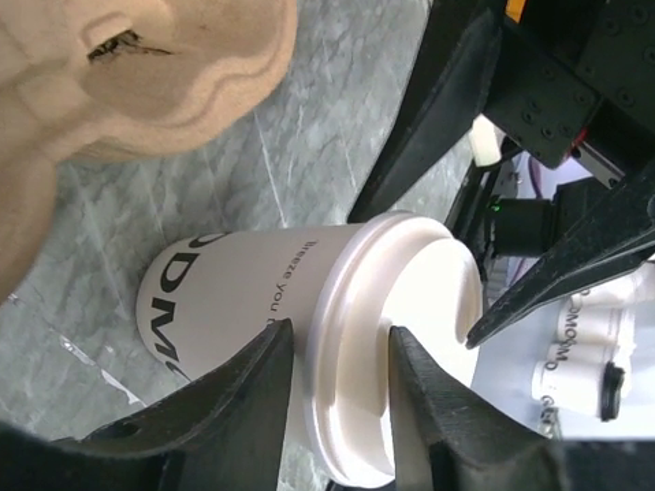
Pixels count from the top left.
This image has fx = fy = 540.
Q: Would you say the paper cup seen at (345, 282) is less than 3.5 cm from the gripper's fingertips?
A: Yes.
